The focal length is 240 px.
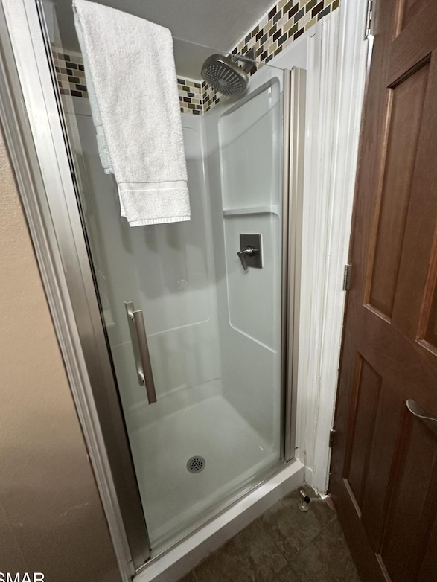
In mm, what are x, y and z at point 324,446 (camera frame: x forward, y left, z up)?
(1145, -497, -728)

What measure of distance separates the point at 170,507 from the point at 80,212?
132cm

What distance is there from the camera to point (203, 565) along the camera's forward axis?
39.0 inches

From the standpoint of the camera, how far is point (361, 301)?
822 mm

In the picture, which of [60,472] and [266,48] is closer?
[60,472]

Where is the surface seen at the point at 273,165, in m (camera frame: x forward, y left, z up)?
(1.08, -0.24, 0.55)

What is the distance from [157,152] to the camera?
0.78 m

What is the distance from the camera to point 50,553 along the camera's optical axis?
67 cm

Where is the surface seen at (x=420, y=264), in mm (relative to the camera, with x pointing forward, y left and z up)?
(582, -477, 63)

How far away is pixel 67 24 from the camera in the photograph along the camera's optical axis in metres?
0.62

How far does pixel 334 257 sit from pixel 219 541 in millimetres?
1265

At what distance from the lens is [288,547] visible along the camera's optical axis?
1032 millimetres

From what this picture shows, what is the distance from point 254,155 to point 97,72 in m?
0.74

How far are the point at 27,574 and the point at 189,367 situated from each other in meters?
1.18

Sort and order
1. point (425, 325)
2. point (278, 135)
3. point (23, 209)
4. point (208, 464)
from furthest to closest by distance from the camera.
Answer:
point (208, 464) → point (278, 135) → point (425, 325) → point (23, 209)

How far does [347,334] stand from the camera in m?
0.93

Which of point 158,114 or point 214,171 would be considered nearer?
point 158,114

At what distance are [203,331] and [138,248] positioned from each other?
2.46ft

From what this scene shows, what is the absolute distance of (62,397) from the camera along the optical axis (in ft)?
1.97

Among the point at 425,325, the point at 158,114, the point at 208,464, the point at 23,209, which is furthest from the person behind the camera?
the point at 208,464

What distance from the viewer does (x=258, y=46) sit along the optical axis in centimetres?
109

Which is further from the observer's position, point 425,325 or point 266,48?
point 266,48

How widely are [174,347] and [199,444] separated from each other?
2.02 ft
